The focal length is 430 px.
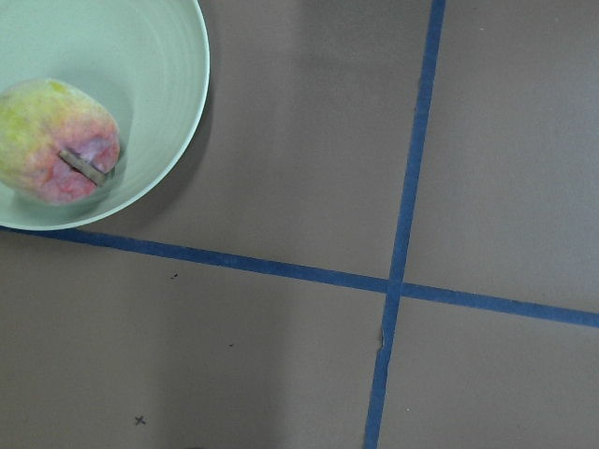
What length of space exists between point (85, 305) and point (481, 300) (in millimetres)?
290

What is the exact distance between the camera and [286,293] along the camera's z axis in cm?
31.7

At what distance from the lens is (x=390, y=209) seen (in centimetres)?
31.7

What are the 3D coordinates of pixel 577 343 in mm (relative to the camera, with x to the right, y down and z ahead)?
(199, 87, 310)

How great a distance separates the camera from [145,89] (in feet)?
1.04

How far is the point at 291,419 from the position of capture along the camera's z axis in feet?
1.03

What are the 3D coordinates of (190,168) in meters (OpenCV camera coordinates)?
(-0.082, -0.040, 0.322)

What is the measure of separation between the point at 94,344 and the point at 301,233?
0.17m

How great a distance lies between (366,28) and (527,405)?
0.30 m

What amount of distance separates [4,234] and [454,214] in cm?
33.5

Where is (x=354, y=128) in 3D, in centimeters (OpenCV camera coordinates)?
(4.0, -7.0, 32.0)

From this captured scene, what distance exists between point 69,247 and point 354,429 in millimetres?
248

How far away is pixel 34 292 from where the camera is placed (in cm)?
32.1

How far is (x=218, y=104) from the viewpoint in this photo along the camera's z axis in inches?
12.74

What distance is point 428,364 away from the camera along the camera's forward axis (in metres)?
0.31

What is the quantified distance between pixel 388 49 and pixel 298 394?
0.862 ft

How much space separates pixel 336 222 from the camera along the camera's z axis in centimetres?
31.8

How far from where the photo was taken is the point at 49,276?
0.32 m
